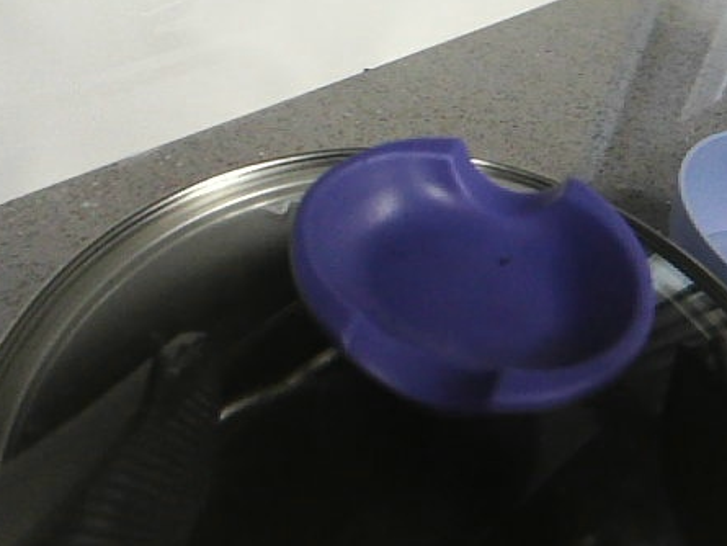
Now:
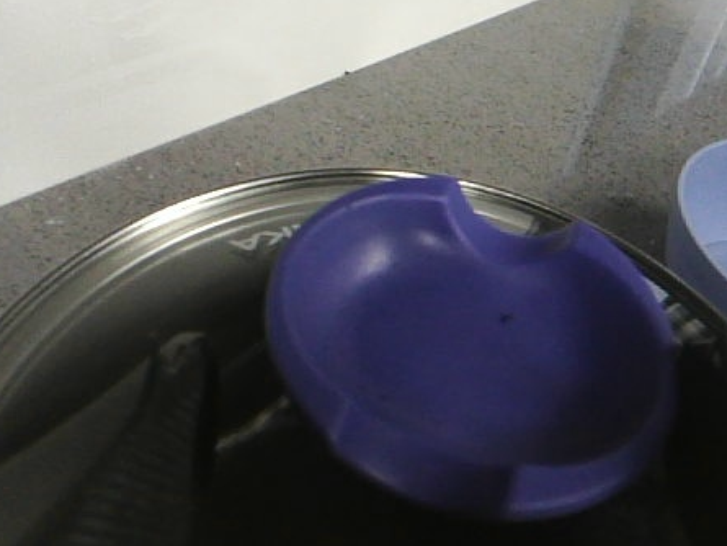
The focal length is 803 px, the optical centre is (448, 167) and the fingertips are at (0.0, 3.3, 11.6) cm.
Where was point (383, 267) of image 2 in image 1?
[394, 215]
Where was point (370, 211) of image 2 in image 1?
[383, 166]
